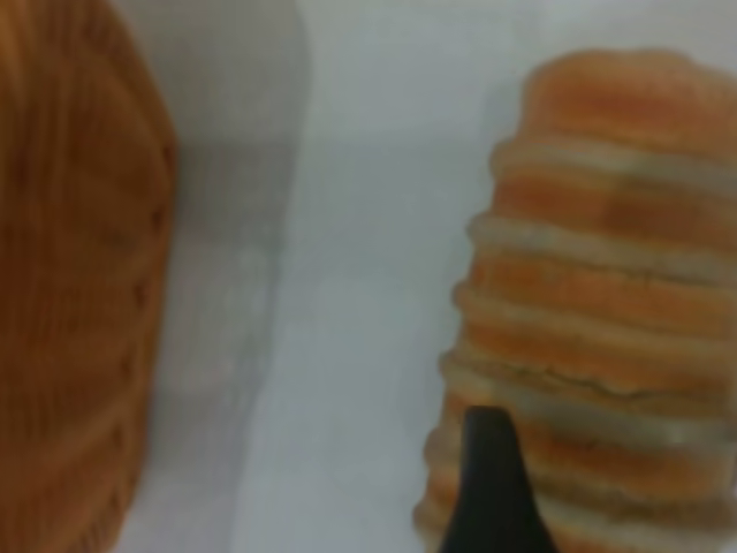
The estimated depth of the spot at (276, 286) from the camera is 19.6cm.
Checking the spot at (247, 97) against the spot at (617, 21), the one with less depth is the spot at (617, 21).
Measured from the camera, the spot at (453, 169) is 18.2cm away.
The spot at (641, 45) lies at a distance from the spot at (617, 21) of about 0.8cm.
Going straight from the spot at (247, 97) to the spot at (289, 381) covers 8.2cm.
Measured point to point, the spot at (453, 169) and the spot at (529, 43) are 3.6cm apart.
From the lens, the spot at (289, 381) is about 19.4cm away.
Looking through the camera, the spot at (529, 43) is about 17.7cm away.
